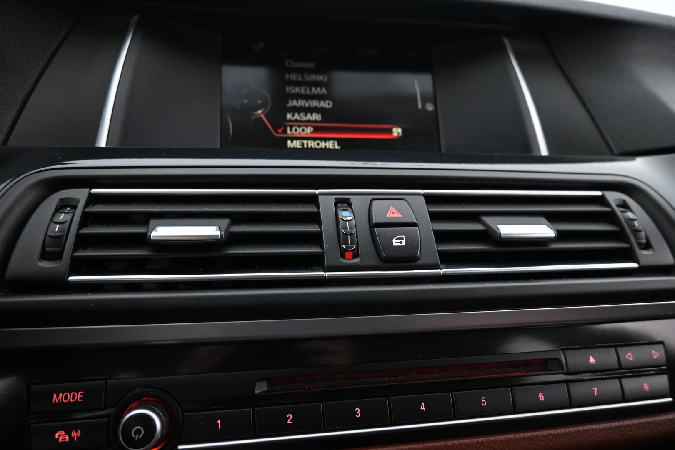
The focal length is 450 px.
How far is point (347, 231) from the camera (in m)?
0.20
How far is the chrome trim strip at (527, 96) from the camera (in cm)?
32.7
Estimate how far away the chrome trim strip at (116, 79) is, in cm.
27.8
